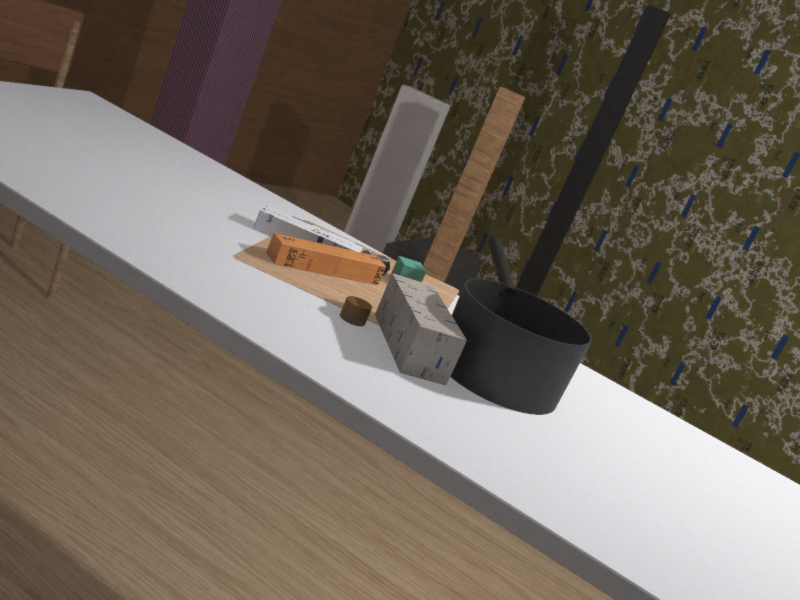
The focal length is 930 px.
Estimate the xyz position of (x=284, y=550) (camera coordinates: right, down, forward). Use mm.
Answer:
(-282, 611, 2260)

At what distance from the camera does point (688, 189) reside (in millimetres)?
4033

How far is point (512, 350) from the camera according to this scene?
1254mm

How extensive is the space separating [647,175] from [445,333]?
3.190m

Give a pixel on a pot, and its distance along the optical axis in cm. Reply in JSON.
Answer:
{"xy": [512, 351], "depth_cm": 125.4}

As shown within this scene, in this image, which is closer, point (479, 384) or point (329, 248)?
point (479, 384)

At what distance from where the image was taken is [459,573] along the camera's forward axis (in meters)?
2.465

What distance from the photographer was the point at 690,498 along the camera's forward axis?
124.3cm

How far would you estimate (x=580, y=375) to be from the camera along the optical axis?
1.542 m

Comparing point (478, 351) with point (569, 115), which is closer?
point (478, 351)

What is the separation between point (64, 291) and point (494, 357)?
2.213 meters

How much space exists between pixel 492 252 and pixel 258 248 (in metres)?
0.384

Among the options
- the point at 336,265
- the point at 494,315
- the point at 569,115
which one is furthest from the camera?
the point at 569,115

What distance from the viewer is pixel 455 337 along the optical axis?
1.242 metres

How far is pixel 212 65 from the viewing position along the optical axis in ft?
11.011

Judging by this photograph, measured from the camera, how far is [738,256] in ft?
12.623

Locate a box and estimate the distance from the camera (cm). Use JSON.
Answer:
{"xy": [419, 330], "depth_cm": 122.7}

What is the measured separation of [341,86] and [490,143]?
2469 mm

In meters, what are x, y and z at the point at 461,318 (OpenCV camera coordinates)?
(0.087, 0.026, 1.304)
